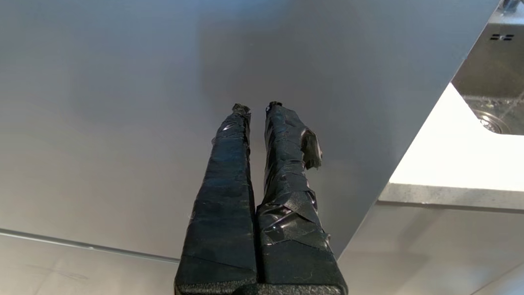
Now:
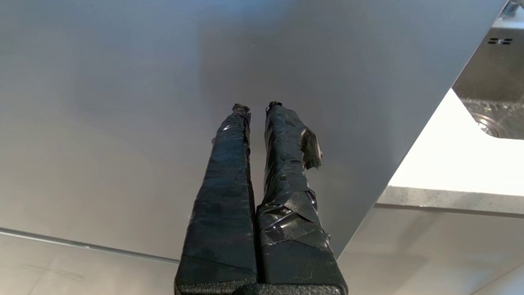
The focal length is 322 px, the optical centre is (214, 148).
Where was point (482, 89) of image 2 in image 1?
[484, 85]
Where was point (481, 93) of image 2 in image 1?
[483, 90]
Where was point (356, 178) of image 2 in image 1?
[356, 177]
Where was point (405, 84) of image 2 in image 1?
[403, 81]
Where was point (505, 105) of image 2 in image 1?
[507, 101]
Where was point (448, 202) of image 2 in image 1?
[450, 199]
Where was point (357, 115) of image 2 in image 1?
[355, 113]
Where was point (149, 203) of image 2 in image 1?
[149, 204]
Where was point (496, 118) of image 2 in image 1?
[497, 114]
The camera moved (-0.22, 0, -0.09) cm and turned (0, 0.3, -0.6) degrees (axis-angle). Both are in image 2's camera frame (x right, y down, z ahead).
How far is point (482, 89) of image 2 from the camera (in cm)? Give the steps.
In image 1: (484, 85)
Lens distortion: small
Corrected for the turn = (484, 85) rotated by (0, -0.3, 0.6) degrees = (482, 88)
Shift in y = 88 - 89 = -1 px, too small to triangulate
Estimated depth: about 81.5 cm
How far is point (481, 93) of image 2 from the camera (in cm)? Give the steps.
In image 1: (483, 90)
Lens distortion: small
Corrected for the turn = (483, 90) rotated by (0, -0.3, 0.6) degrees = (481, 93)
Shift in x = 481 - 481 = 0 px, too small to triangulate
Estimated depth: about 82.3 cm
